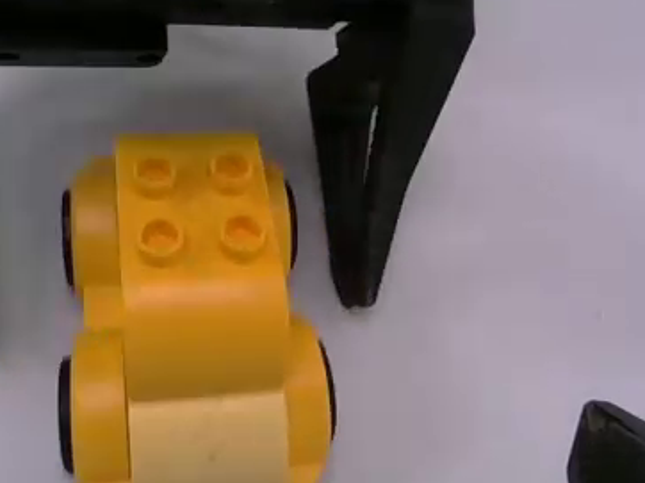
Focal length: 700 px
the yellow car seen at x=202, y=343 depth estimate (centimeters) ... 14
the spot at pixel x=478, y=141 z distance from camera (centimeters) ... 25
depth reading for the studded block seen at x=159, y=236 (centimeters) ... 15
